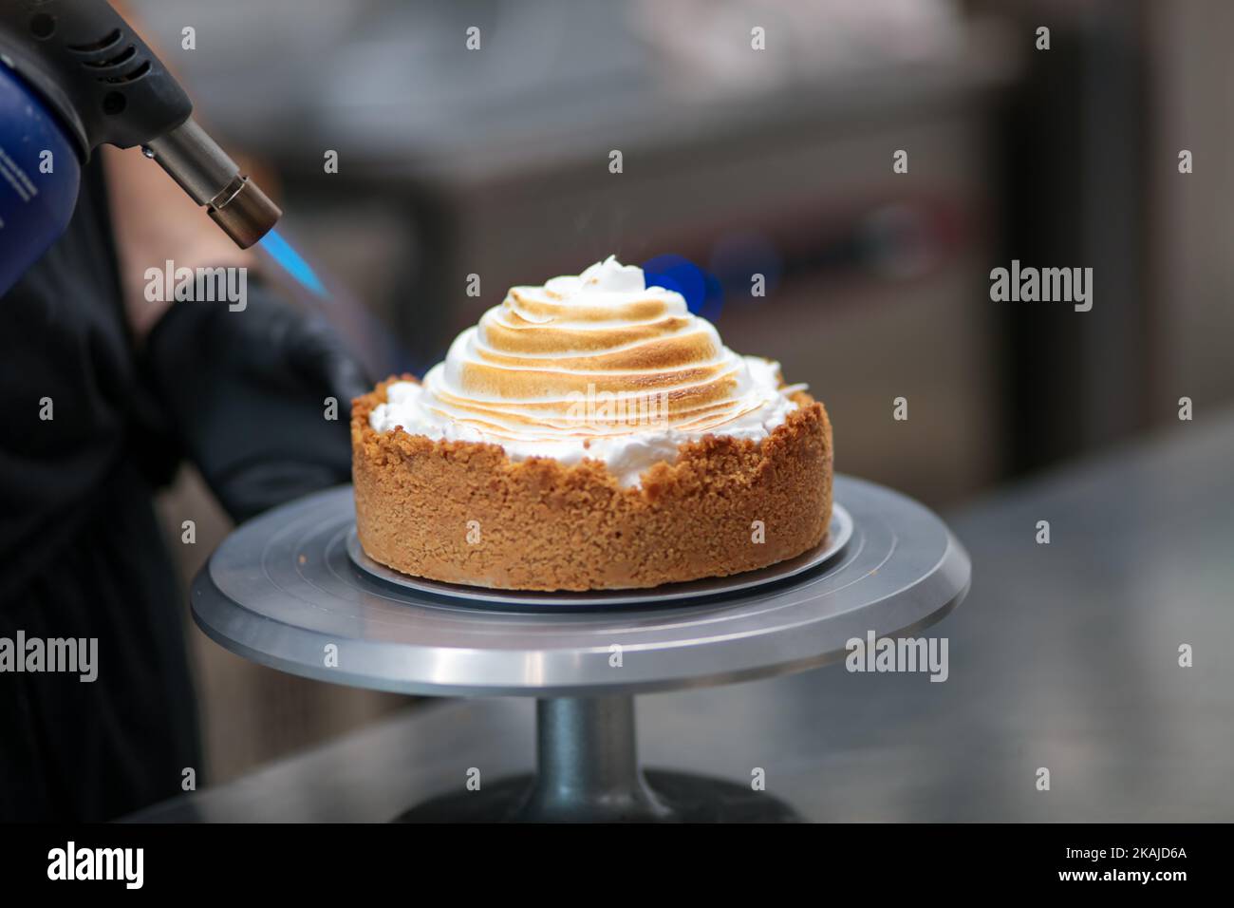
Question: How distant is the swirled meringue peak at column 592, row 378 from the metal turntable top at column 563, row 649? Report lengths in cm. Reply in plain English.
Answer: Looks like 13.5 cm.

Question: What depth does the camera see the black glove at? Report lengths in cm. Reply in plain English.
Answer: 106.9 cm.

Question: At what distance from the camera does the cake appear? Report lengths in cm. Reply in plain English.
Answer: Roughly 84.6 cm.

